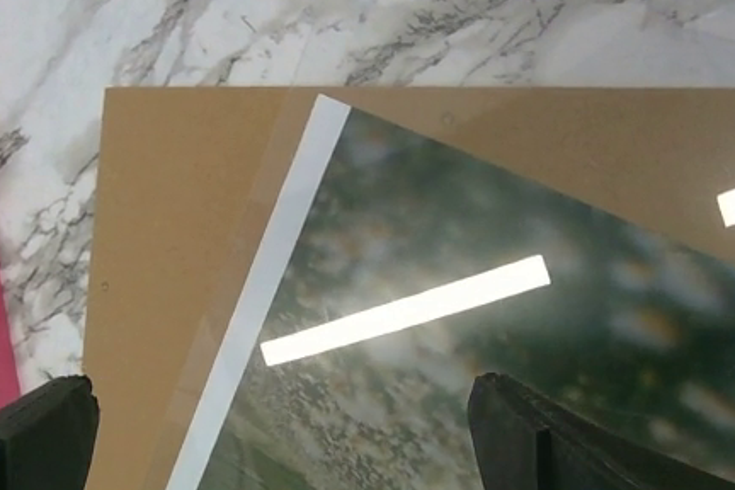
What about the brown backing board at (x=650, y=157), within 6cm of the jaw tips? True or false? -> false
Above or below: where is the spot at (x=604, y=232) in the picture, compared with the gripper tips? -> above
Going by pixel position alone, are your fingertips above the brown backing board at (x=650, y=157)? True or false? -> false
